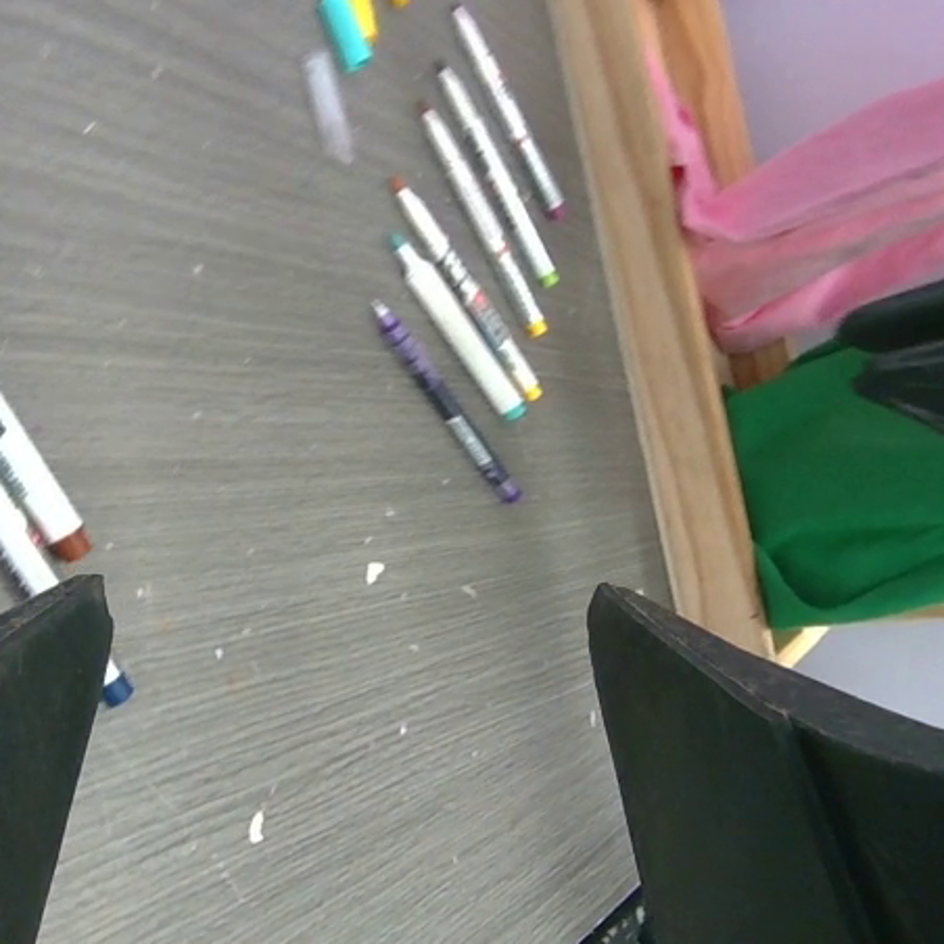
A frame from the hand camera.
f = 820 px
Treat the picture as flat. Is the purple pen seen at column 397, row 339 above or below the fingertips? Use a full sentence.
The purple pen seen at column 397, row 339 appears above the fingertips in the picture.

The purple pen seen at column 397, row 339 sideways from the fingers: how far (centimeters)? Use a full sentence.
The off-center distance of the purple pen seen at column 397, row 339 from the gripper centerline is 1.8 cm right.

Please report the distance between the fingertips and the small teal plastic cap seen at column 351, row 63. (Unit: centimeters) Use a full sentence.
The Euclidean distance from the gripper fingertips to the small teal plastic cap seen at column 351, row 63 is 30.1 cm.

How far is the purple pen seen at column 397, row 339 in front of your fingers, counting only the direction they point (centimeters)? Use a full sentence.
The gripper's remaining advance to be level with the purple pen seen at column 397, row 339 is 19.6 cm.

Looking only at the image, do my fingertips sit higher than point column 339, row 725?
Yes.

